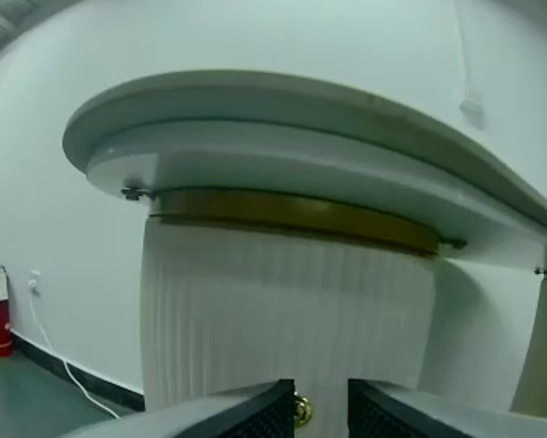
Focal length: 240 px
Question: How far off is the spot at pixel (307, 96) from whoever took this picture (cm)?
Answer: About 9.9cm from the camera.

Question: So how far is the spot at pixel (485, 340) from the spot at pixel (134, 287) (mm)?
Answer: It's about 1289mm.

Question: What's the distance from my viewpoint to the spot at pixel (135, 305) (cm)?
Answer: The depth is 81.0cm.

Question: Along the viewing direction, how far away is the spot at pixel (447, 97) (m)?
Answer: Somewhere near 0.698m.

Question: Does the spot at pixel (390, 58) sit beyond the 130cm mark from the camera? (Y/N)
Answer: N.

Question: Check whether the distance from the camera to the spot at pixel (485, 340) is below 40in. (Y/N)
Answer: Y.

